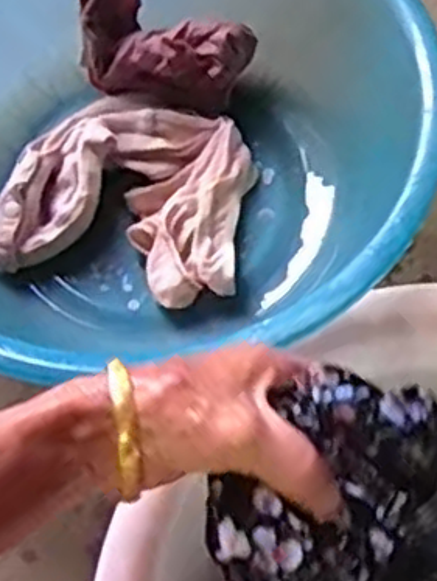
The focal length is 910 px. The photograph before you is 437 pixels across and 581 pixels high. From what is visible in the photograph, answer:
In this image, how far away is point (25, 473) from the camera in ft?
1.188

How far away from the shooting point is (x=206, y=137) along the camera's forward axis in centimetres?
67.6

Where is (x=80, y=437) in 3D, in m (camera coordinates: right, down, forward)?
(-0.056, 0.059, 0.371)

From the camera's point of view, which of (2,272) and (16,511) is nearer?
(16,511)

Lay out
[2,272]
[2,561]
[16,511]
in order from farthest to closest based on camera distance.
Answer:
[2,272] > [2,561] > [16,511]

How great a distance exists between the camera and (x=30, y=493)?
0.364m

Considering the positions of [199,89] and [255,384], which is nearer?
[255,384]

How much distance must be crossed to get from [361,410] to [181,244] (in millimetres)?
283

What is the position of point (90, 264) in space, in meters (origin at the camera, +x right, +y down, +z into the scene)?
(-0.095, -0.019, 0.678)

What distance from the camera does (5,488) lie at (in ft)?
1.178

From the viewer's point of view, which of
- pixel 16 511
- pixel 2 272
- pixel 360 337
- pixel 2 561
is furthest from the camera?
pixel 2 272

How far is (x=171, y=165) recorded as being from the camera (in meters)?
0.675

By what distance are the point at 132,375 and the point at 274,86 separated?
0.393 meters

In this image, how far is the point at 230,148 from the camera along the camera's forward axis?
66.8cm

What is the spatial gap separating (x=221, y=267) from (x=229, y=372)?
0.241m

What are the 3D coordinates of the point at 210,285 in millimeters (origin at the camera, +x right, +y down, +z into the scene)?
(-5, -4, 627)

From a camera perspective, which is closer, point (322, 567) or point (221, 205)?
point (322, 567)

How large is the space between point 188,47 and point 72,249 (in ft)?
0.574

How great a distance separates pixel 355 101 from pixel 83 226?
0.757ft

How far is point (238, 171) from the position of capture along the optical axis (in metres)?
0.665

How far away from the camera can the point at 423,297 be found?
0.512 metres

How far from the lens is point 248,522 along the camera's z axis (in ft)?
1.217
